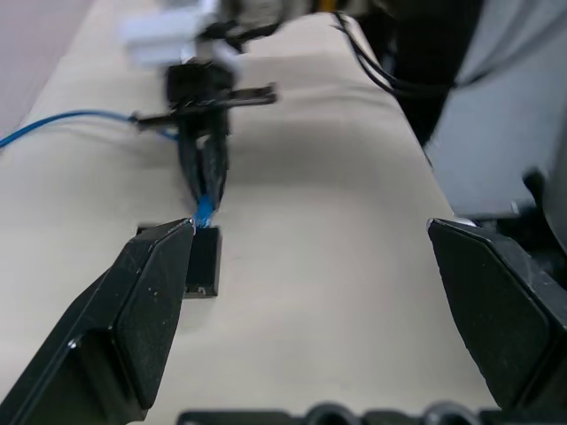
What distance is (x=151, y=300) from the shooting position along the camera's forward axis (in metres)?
0.069

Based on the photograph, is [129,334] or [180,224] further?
[180,224]

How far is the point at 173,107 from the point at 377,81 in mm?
249

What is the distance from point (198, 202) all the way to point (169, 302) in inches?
8.01

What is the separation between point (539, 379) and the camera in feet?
0.204

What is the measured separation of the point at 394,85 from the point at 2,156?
41.0cm

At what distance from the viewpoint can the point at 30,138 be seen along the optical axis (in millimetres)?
345

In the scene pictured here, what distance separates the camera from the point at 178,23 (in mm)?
212

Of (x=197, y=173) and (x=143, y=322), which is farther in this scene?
(x=197, y=173)

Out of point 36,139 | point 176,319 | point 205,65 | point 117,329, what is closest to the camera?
point 117,329

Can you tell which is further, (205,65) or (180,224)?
(205,65)

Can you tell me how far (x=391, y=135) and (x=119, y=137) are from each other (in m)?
0.271

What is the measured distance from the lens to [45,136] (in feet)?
1.135

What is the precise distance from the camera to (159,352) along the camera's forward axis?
7.3 cm

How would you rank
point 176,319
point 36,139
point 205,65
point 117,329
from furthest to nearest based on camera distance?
point 36,139
point 205,65
point 176,319
point 117,329

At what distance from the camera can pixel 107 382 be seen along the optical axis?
0.061 meters

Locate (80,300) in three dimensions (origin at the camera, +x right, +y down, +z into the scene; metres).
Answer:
(-0.037, 0.016, 0.063)

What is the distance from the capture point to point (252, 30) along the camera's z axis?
271 millimetres

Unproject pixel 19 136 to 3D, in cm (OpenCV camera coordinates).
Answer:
(-26.5, -7.8, 34.7)

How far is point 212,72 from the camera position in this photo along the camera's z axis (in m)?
0.254

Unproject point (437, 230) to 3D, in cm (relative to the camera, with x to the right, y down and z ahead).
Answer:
(4.4, 0.5, 10.0)
